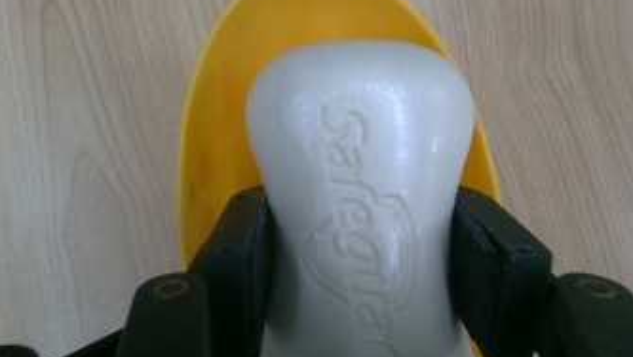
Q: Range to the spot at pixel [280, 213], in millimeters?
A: ~87 mm
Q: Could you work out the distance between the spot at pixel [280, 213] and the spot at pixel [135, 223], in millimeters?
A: ~85 mm
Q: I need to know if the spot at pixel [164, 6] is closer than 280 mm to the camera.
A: yes
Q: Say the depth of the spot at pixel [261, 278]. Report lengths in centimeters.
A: ~8.0 cm
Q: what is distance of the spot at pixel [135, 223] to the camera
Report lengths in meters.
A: ~0.149 m
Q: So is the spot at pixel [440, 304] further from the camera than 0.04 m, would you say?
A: yes
